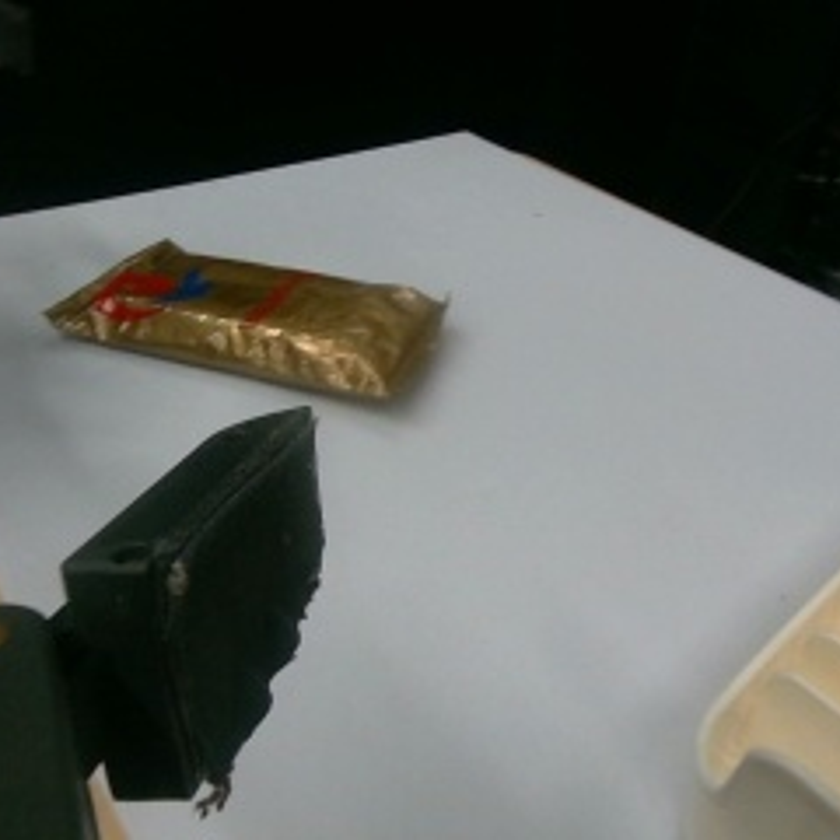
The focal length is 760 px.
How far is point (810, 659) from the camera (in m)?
0.23
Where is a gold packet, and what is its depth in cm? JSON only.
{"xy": [299, 327], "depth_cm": 38.3}
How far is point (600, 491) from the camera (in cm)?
35.0
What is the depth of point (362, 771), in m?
0.24
